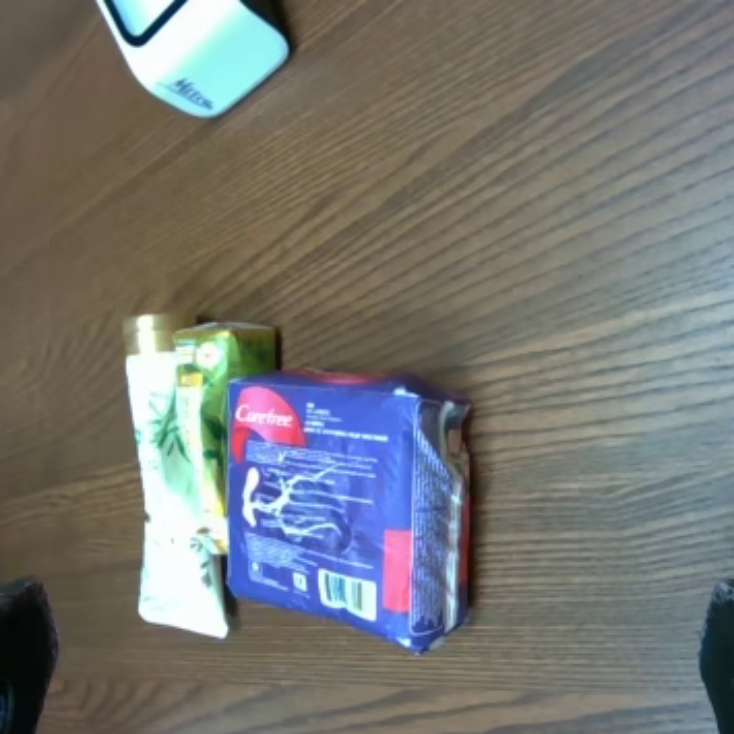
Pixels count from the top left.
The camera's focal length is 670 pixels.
In the camera's view, which way, left or right, should the white scanner be pushed to move it away from the gripper?
left
Sorting the image centre and the white scanner by x ascending, which comes first, the object or the centre?
the object
